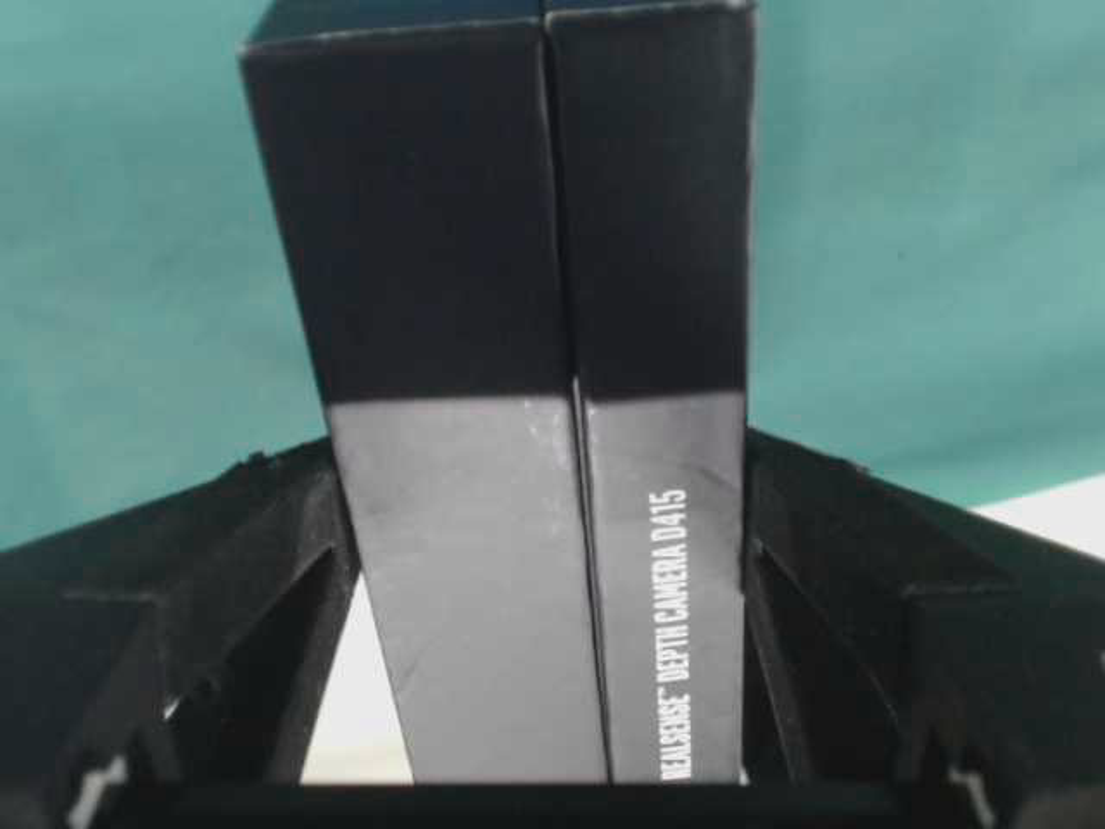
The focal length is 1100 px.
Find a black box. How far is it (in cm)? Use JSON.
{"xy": [401, 116], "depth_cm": 11.6}
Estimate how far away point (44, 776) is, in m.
0.085
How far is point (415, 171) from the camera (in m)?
0.120
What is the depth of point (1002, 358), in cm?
40.8
